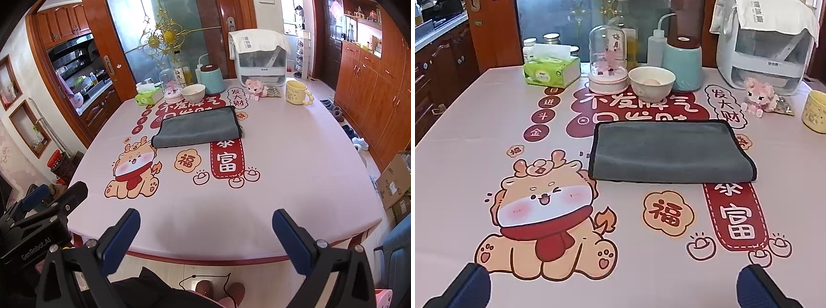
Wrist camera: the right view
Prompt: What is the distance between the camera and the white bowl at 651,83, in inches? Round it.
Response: 27 in from the camera.

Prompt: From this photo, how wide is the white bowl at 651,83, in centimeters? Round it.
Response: It measures about 10 cm.

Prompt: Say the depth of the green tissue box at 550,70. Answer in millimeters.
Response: It's 728 mm away.

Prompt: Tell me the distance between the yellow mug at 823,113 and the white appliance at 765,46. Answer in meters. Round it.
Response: Estimated: 0.24 m.

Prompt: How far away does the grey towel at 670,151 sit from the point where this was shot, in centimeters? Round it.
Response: It's about 53 cm away.

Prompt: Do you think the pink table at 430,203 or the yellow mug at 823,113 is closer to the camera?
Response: Looks like the pink table.

